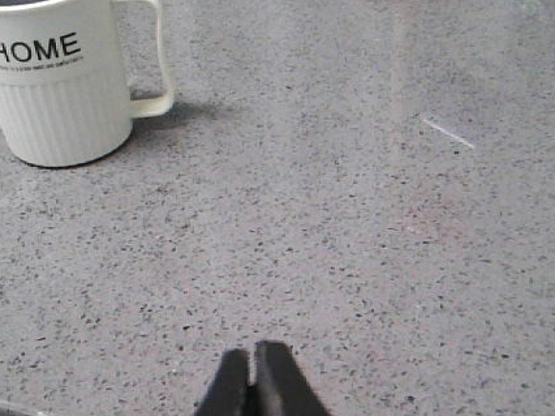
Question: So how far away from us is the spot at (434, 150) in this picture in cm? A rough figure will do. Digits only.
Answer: 36

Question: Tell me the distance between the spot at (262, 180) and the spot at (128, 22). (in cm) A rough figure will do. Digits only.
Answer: 25

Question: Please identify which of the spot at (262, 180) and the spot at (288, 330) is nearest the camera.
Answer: spot at (288, 330)

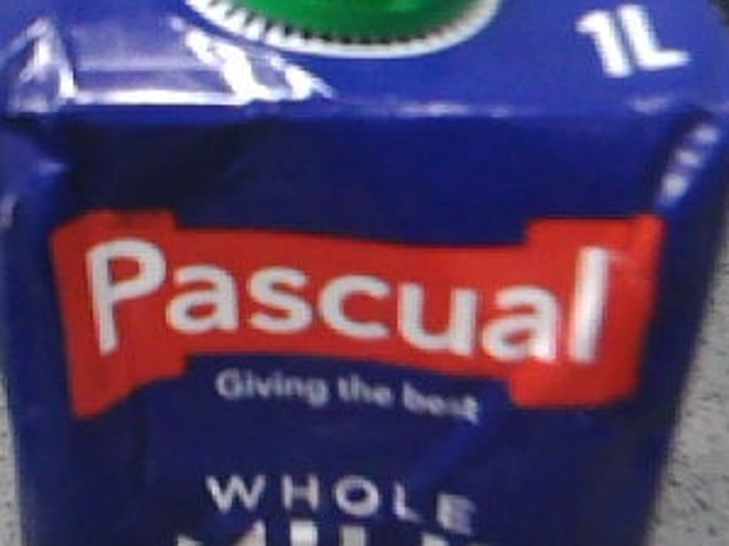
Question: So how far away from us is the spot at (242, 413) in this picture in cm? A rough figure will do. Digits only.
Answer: 12

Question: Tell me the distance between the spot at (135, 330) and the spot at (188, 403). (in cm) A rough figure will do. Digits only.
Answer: 1

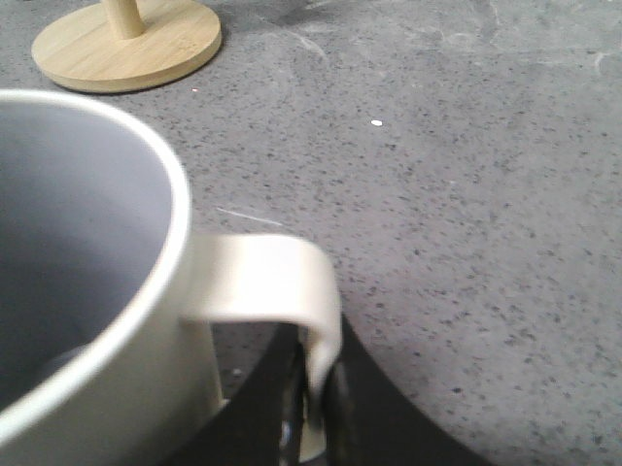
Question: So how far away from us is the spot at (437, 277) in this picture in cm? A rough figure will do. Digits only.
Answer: 17

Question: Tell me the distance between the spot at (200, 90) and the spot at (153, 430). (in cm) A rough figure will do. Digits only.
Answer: 23

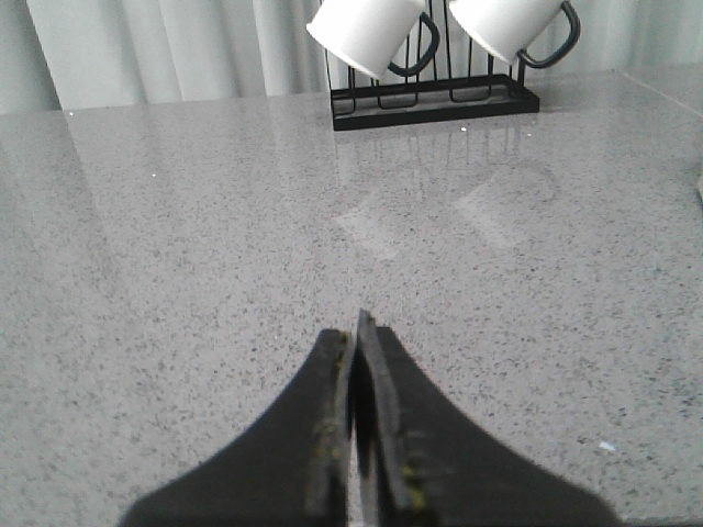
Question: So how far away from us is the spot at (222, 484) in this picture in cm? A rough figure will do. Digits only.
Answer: 6

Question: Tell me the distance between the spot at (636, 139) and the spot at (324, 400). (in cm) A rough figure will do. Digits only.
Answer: 50

